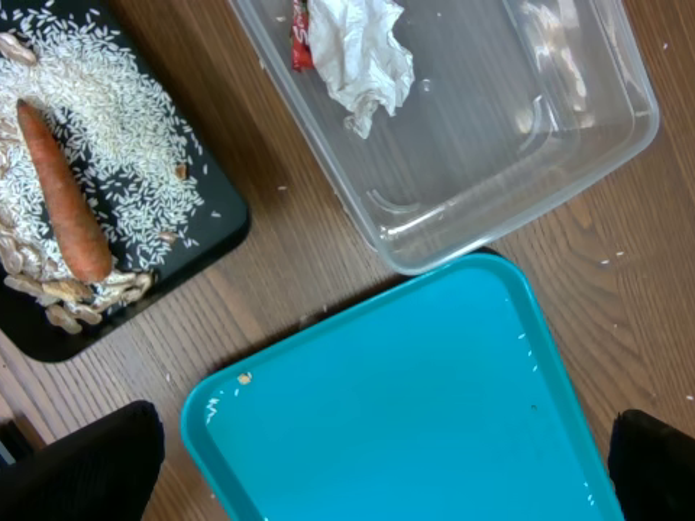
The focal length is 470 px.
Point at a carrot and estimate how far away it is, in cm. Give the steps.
Pixel: (78, 233)
Edges: (17, 114), (100, 280)
Apparent size = √((100 - 17)² + (280 - 114)²) = 186 px
True size ≈ 12.1 cm
Distance from the camera = focal length × true size / apparent size = 470 × 12.1 / 186 = 30.6 cm
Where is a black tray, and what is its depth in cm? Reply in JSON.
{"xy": [47, 345], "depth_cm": 33.7}
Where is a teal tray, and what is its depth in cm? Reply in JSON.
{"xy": [404, 417], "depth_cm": 40.0}
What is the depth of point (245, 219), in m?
0.348
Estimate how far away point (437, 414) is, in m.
0.404
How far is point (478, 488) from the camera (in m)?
0.424
